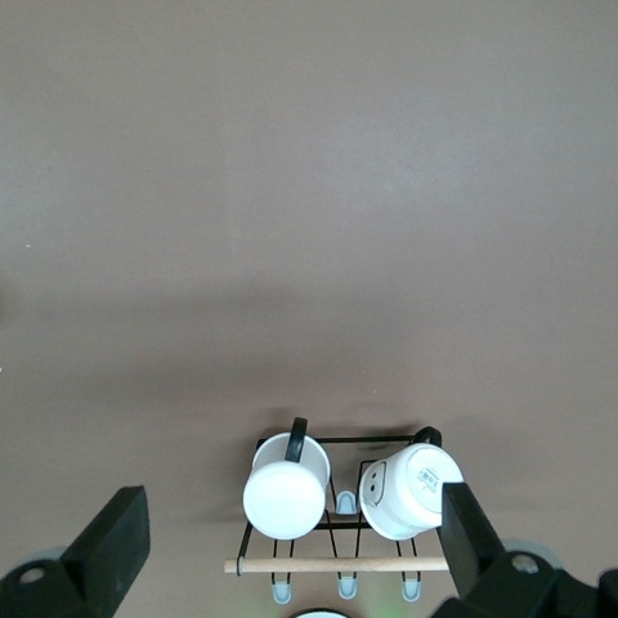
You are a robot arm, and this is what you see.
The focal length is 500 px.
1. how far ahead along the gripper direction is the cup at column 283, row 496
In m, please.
0.330 m.
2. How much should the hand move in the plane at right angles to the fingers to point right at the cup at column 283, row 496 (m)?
0.032 m left and 0.170 m down.
